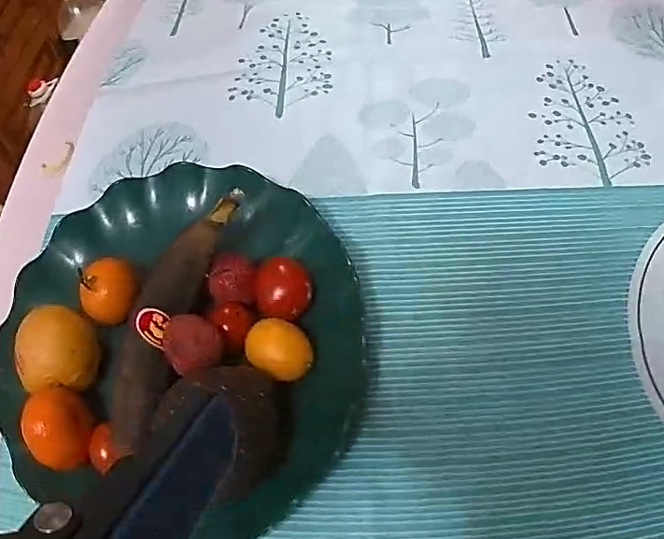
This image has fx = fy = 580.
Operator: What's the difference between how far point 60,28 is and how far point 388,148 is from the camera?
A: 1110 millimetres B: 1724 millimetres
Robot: A
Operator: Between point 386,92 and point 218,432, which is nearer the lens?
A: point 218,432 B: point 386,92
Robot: A
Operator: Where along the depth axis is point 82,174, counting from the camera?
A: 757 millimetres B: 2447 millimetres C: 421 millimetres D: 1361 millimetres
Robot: C
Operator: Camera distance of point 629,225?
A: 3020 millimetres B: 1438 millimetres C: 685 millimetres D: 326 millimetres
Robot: D
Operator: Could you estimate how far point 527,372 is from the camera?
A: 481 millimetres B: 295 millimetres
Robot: B
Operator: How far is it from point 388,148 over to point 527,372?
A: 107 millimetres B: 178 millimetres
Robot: B
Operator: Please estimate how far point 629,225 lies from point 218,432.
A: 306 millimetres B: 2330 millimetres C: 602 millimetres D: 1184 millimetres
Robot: A
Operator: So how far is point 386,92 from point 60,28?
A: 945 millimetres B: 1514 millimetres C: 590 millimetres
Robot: B
